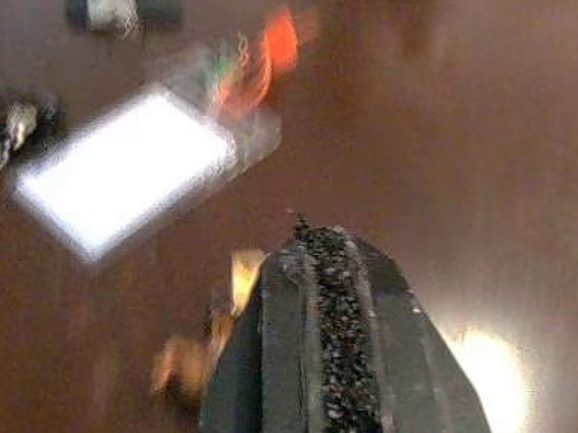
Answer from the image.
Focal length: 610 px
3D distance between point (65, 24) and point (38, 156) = 106 millimeters
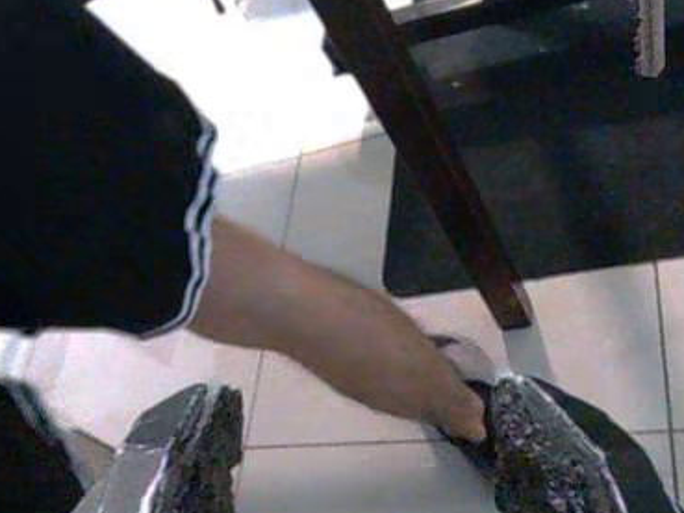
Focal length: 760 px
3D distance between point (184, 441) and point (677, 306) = 821 millimeters
